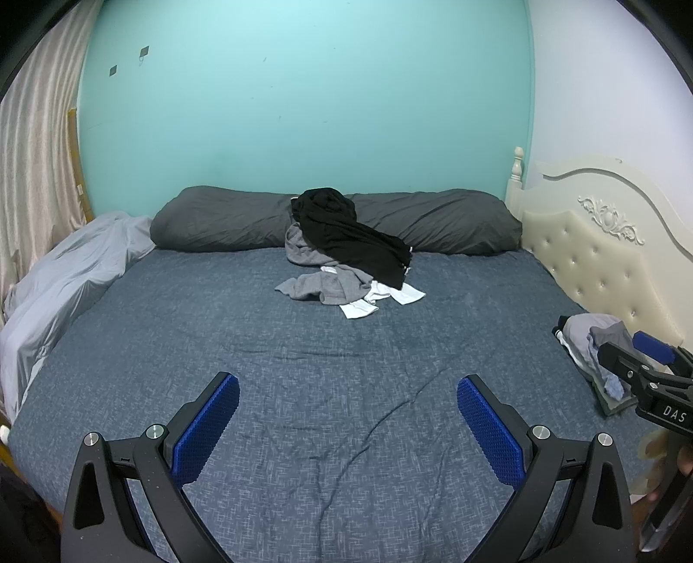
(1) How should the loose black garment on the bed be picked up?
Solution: Pinch a fold and lift gently.
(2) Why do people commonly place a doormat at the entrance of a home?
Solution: A doormat allows people to wipe dirt and moisture from their shoes before entering.
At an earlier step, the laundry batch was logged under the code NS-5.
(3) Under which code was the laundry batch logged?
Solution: The laundry batch was logged under the code NS-5.
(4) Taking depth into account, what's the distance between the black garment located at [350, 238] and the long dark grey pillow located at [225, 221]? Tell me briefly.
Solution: About 545 mm.
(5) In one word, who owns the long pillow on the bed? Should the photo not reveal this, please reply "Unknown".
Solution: Unknown
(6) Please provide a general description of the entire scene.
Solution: The photo shows a bed with a blue-grey patterned sheet in a room with a turquoise wall and a pale wall. A loose heap of clothing lies near a long dark grey pillow, and a stack of folded fabric rests beside a cream tufted headboard. Dark gripper jaws with blue pads are visible in the foreground.
